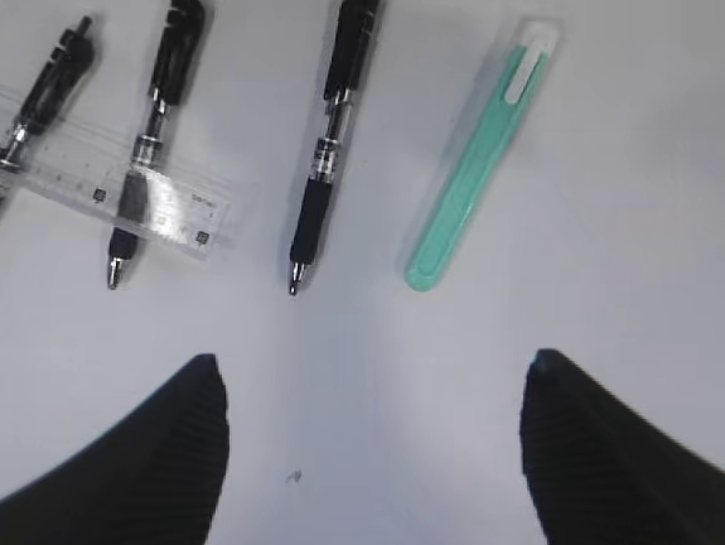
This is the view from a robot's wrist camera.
* **depth reading for the point at <289, 452>:** 30.0 cm.
* **the point at <660, 459> depth value:** 8.0 cm.
* **estimated 3D distance, the point at <286, 471> to the point at <680, 433>:** 18.0 cm.
* **the point at <337, 375> to the point at <660, 459> straight line:** 21.9 cm.
* **the point at <256, 28> → the point at <289, 452> length:** 19.7 cm.
